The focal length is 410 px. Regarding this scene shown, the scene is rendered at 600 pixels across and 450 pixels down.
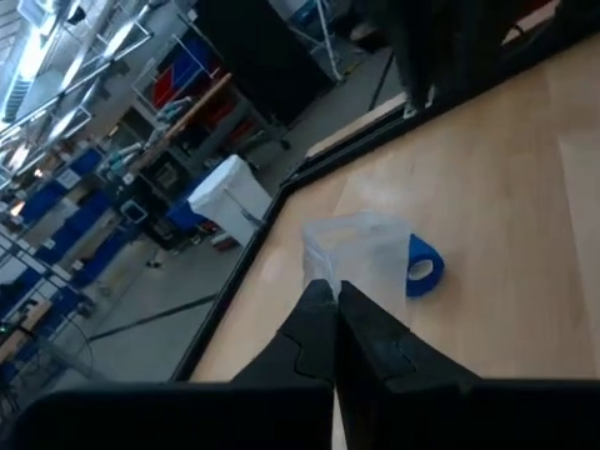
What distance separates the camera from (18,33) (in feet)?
14.880

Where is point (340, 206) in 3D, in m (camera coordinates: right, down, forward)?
(0.061, -0.027, 0.608)

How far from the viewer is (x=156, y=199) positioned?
12.455ft

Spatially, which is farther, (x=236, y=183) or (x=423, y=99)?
(x=236, y=183)

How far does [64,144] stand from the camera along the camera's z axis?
5.110m

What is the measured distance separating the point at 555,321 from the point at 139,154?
12.685 ft

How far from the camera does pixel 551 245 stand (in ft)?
1.005

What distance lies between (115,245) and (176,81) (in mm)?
2064

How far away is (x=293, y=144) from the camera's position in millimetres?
4150

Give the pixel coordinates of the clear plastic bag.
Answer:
(335, 278)

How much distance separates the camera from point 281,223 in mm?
724

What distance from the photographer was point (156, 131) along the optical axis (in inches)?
140.65

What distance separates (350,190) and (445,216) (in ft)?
0.733

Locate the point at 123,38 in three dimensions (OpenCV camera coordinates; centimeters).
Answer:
(-233.1, -246.3, 530.4)

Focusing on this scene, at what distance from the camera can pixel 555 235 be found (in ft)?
1.017

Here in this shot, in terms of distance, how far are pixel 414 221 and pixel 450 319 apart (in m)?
0.151

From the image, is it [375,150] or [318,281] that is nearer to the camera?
[318,281]

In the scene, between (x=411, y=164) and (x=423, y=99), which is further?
(x=411, y=164)
